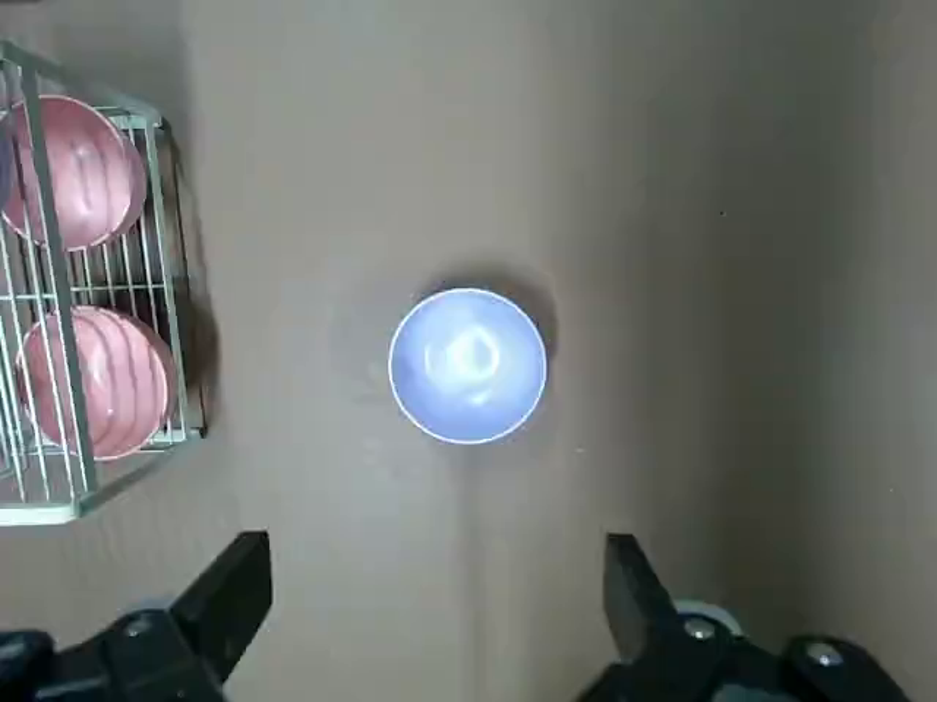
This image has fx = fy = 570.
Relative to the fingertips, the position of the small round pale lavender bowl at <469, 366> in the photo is higher.
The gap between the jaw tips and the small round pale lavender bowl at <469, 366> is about 36.1 centimeters.
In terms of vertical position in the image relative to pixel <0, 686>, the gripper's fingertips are further up.
